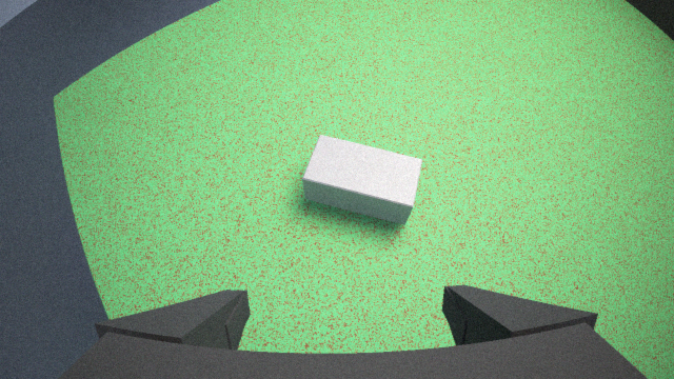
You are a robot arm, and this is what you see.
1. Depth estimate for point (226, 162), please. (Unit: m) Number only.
0.293
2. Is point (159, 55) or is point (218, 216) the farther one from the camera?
point (159, 55)
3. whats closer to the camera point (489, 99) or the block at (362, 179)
block at (362, 179)
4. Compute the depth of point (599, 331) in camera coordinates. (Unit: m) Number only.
0.217
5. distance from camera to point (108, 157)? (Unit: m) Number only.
0.297
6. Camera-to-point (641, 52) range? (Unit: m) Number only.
0.424
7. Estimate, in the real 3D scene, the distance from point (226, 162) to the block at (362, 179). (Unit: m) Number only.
0.126
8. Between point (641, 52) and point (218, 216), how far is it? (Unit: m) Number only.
0.737
